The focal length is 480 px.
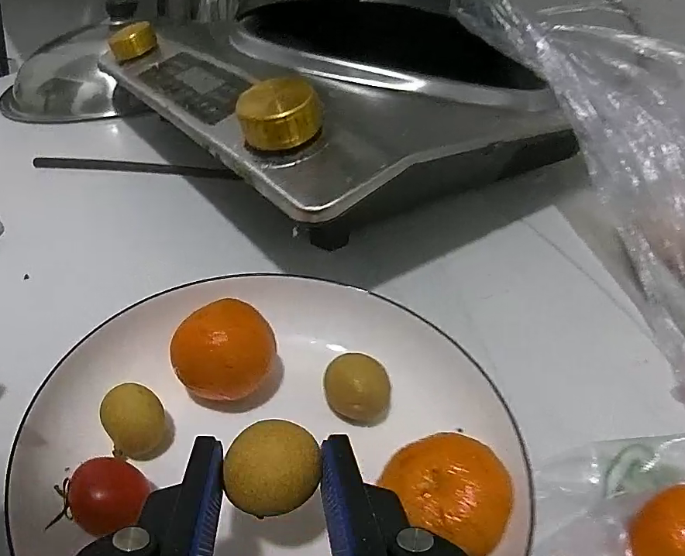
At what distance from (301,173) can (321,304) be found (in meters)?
0.059

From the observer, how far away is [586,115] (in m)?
0.298

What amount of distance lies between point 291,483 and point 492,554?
0.078m

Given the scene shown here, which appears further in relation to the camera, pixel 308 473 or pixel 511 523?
pixel 511 523

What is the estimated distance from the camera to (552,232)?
13.45 inches

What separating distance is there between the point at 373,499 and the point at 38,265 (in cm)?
24.0

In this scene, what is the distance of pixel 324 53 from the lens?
29.1 cm

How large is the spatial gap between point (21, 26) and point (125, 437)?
1146 millimetres

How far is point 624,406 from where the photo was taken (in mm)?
220

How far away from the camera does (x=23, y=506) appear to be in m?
0.112

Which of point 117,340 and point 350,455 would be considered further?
point 117,340

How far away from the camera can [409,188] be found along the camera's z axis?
27.7 centimetres

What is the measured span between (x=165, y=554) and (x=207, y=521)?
0.017 meters

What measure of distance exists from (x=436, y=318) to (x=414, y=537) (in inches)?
7.00

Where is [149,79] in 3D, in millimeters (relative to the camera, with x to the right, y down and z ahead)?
(-134, -148, 305)

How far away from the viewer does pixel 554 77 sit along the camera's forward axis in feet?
1.002

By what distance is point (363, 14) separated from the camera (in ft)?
1.153

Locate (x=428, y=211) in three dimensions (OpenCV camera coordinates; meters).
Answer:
(0.061, -0.048, 0.332)

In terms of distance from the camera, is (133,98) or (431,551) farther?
(133,98)

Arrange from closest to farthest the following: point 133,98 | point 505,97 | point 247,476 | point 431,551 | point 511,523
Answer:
point 431,551, point 247,476, point 511,523, point 505,97, point 133,98

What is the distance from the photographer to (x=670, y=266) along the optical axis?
26.3 centimetres

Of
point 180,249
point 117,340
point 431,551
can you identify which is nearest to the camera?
point 431,551

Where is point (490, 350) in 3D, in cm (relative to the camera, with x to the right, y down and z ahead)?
(7.7, 3.6, 23.6)
